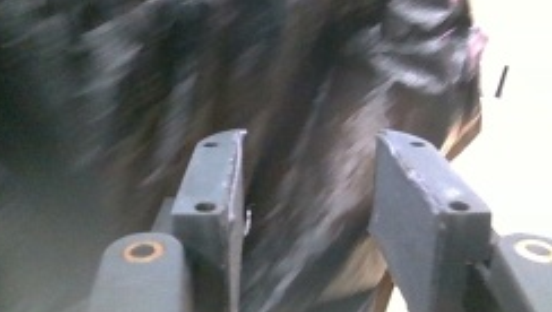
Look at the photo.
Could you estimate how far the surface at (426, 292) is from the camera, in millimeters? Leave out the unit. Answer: 80
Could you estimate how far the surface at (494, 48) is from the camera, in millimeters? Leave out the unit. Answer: 1706
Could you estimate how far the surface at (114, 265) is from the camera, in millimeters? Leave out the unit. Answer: 65
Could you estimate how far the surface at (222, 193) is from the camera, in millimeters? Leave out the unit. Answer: 78
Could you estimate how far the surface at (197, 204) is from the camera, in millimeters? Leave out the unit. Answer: 75
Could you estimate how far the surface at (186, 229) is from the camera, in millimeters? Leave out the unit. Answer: 72
